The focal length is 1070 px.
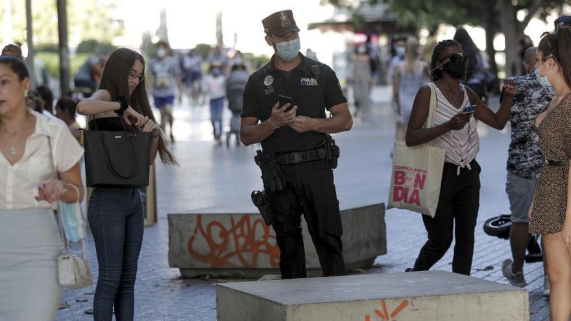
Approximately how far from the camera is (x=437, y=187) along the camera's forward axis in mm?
7082

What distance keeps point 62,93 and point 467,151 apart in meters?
10.1

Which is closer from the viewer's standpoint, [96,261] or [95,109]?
[95,109]

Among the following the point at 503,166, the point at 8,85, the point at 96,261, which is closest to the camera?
the point at 8,85

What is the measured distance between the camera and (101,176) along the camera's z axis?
18.3ft

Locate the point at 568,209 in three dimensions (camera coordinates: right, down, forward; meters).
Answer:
(1.46, 0.25, 5.51)

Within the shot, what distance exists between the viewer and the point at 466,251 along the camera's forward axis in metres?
7.20

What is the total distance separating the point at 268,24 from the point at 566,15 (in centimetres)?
268

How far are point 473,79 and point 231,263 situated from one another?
3.63 m

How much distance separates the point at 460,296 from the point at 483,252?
4.22 meters

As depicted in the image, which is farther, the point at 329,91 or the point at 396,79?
the point at 396,79

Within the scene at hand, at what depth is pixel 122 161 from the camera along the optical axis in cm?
565

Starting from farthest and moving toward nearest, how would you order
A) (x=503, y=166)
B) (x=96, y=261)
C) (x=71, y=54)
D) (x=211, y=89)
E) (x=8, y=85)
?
1. (x=71, y=54)
2. (x=211, y=89)
3. (x=503, y=166)
4. (x=96, y=261)
5. (x=8, y=85)

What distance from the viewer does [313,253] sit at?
8.31m

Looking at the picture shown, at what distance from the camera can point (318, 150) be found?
6.34 m

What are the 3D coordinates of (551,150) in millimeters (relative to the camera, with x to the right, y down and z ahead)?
(1429, -56, 5738)

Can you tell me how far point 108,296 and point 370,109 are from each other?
24.0 meters

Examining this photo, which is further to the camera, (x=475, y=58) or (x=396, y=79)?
(x=396, y=79)

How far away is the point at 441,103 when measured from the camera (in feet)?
23.5

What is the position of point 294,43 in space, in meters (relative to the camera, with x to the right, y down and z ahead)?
(0.06, -0.69, 6.29)

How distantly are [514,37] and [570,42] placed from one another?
3152 centimetres

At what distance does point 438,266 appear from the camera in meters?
8.75

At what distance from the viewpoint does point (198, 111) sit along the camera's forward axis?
114 feet
